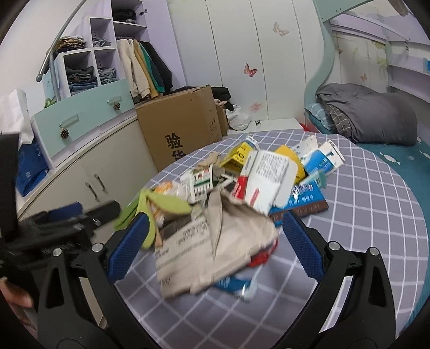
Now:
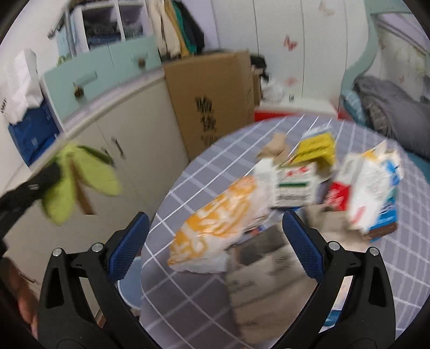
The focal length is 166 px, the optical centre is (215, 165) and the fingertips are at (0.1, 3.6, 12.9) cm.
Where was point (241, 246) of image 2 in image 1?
[165, 227]
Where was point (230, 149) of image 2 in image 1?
[176, 169]
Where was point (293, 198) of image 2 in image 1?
[202, 193]
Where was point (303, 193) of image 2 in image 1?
[206, 188]
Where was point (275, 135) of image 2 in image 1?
[212, 153]
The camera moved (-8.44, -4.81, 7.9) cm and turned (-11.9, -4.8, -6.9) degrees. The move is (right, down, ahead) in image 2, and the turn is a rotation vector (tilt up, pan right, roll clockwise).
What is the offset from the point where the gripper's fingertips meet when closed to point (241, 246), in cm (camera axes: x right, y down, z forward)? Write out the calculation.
Same point in image 1: (165, 227)
Lens distortion: too large to triangulate
Depth by eye ≈ 15.0 cm
Right of the camera ≈ 2.5 cm
Down from the camera ≈ 8.1 cm
From the fingertips = (right, down, depth) - fingertips = (2.5, 8.1, 15.0) - (0.1, 3.6, 12.9) = (2.4, 4.5, 2.1) cm
Between the fingers? no
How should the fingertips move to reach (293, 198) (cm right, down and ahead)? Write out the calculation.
Same point in image 1: (202, 193)
Lens distortion: too large to triangulate
Depth by eye ≈ 16.6 cm
Right of the camera ≈ 8.6 cm
Down from the camera ≈ 3.6 cm
From the fingertips = (right, down, depth) - fingertips = (8.6, 3.6, 16.6) - (0.1, 3.6, 12.9) = (8.5, 0.0, 3.7) cm
Between the fingers? no
